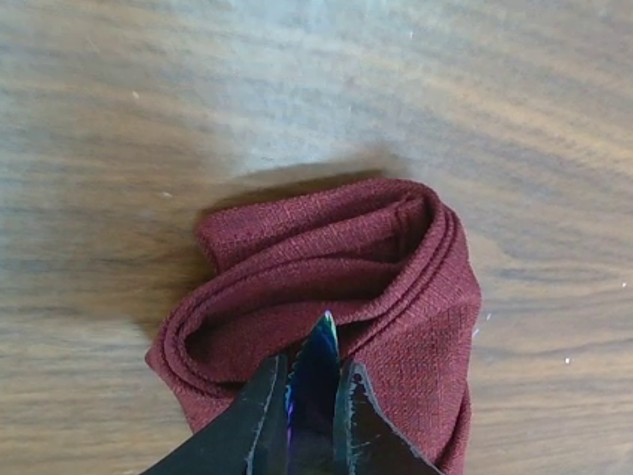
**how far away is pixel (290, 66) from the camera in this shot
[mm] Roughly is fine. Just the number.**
148

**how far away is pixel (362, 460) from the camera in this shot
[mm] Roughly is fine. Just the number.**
83

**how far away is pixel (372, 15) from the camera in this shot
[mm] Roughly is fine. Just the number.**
150

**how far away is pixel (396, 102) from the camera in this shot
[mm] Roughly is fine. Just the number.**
161

